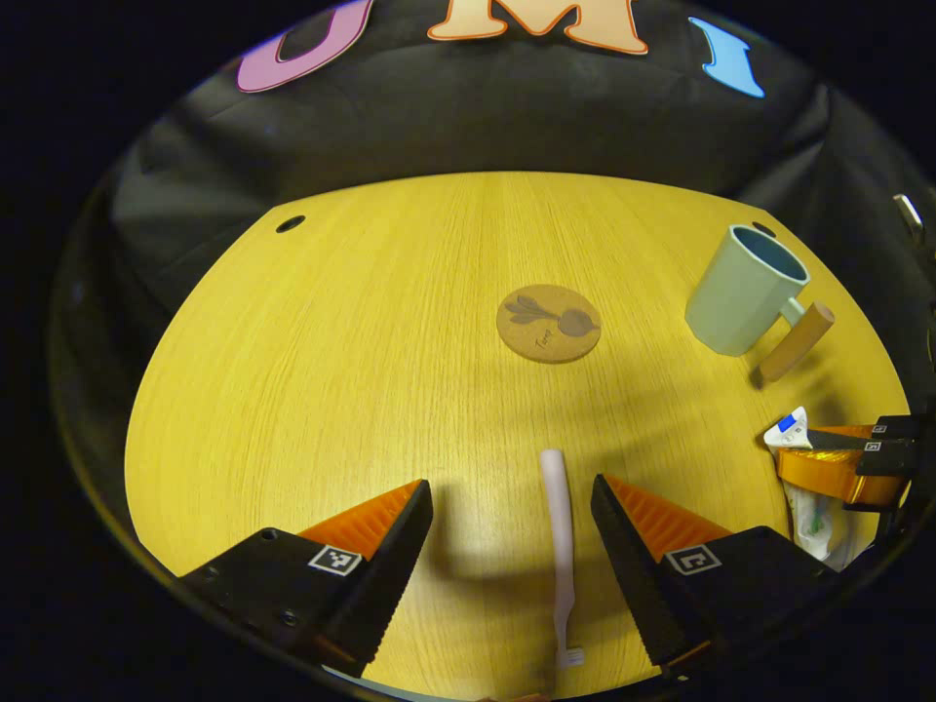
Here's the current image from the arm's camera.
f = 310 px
In this image, the depth of the toothbrush is roughly 0.137 m.
Straight-line distance, the toothbrush located at (560, 545) to the round coaster located at (550, 323): 0.171 m.
The round coaster measures 0.080 m across.
In this image, the depth of the round coaster is roughly 0.231 m.
